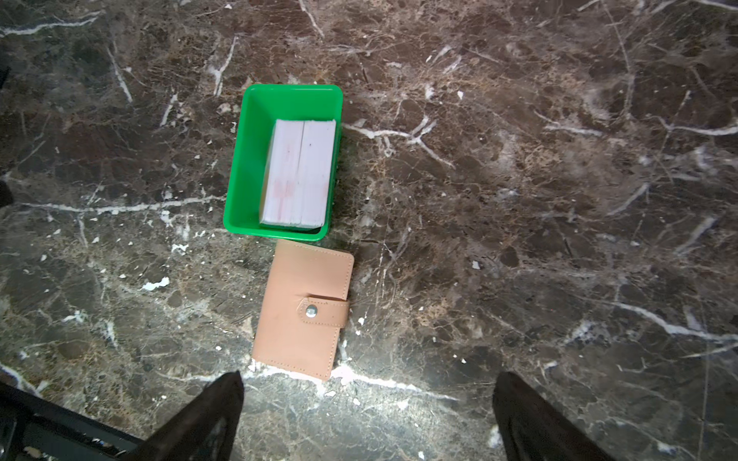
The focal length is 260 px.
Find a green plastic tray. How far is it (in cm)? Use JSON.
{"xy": [270, 101], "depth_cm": 24.6}
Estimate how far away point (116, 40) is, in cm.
32.6
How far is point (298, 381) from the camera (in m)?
0.244
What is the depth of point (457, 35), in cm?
26.8
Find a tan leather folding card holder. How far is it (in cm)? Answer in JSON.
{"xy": [303, 317], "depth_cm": 22.6}
